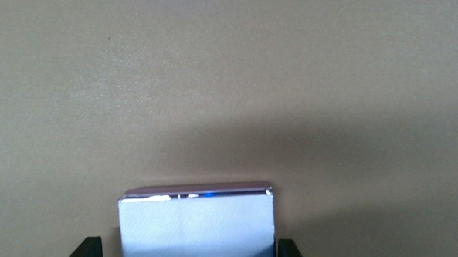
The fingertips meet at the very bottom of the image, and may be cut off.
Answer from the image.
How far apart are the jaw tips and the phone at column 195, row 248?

About 1.9 cm.

